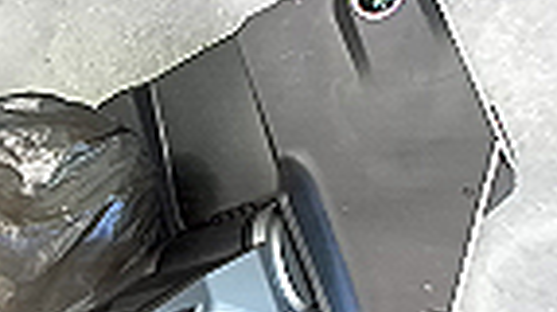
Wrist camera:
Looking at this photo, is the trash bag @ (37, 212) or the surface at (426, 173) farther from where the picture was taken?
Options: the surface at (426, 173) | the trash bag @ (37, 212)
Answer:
the surface at (426, 173)
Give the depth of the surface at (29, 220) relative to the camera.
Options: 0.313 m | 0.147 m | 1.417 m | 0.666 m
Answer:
0.313 m
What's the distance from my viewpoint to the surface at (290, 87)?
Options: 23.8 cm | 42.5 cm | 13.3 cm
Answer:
42.5 cm
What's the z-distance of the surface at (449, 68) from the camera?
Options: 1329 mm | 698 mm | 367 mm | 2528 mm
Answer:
367 mm
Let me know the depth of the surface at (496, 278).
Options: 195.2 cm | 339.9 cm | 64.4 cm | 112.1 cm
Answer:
64.4 cm
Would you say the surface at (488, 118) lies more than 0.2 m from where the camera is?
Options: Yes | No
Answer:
Yes
